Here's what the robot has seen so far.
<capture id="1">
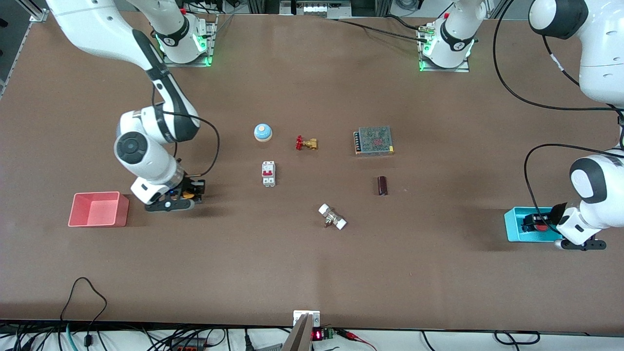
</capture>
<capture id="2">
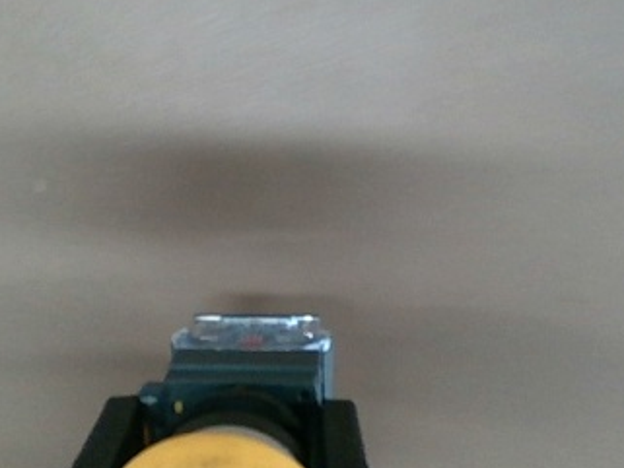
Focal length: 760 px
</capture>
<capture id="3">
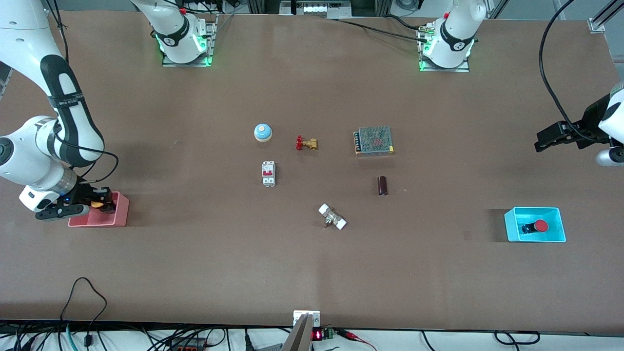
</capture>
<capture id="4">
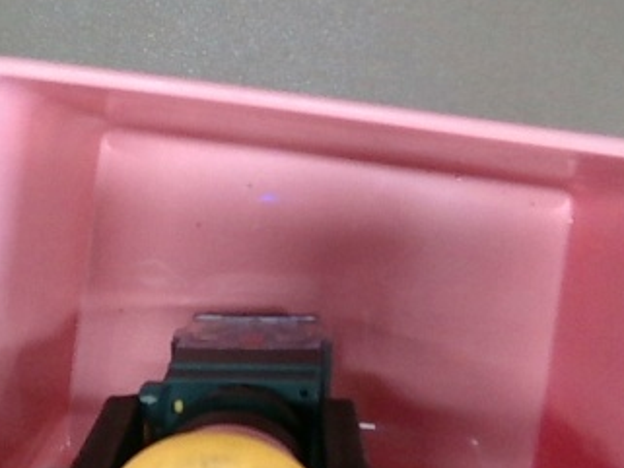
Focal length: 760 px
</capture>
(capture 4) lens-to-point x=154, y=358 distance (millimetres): 204
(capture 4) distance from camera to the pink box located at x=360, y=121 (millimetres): 130
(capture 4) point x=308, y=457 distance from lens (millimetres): 153
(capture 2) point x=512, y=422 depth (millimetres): 249
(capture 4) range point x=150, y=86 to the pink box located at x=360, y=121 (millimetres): 38
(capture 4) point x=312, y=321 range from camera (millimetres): 194
